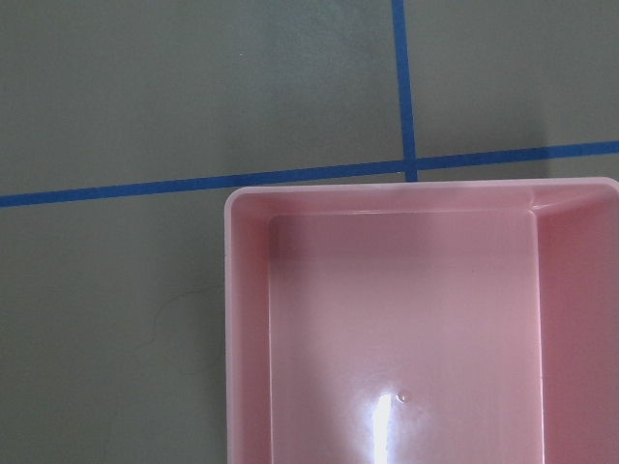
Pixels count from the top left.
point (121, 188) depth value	15.6 inches
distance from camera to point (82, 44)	15.9 inches
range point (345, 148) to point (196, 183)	5.3 inches
